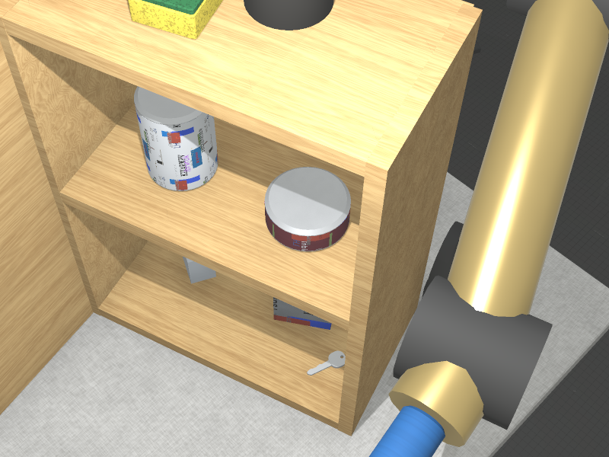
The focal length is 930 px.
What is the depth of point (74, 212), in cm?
99.6
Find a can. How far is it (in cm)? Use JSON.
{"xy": [176, 142], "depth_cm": 88.8}
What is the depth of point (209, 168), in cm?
94.7
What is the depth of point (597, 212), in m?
2.159
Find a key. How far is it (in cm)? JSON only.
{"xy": [331, 362], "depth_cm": 110.2}
